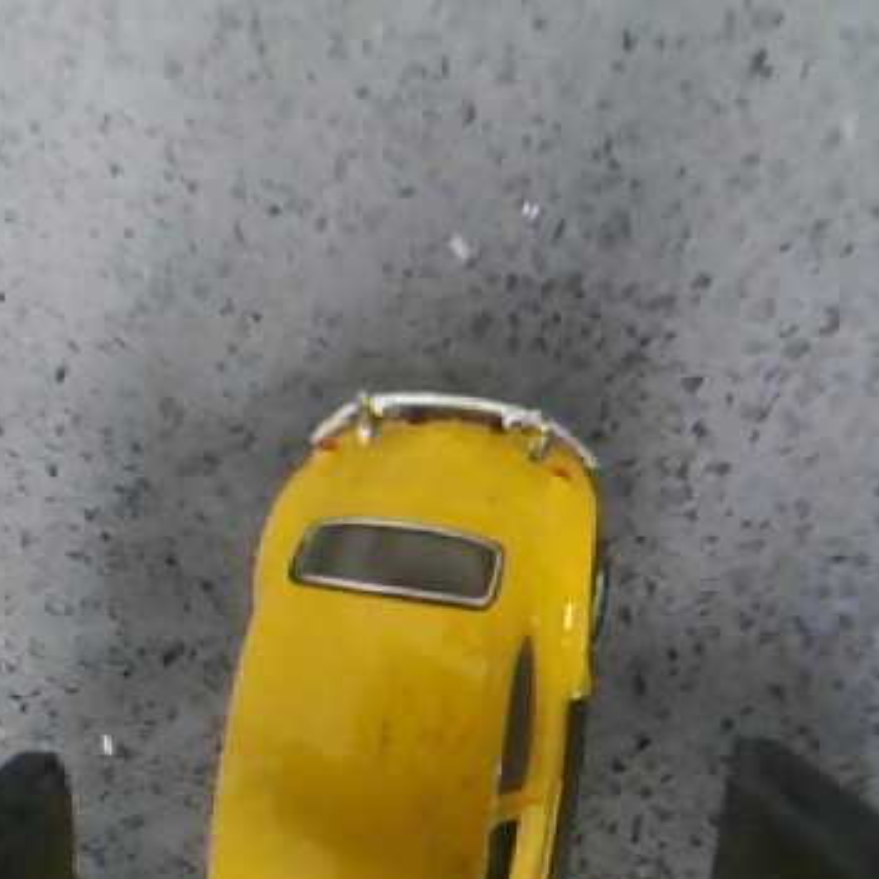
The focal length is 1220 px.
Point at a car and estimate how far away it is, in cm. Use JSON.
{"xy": [401, 743], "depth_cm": 13.6}
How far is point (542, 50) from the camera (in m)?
0.179
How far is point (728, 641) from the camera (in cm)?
16.9
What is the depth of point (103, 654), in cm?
19.4
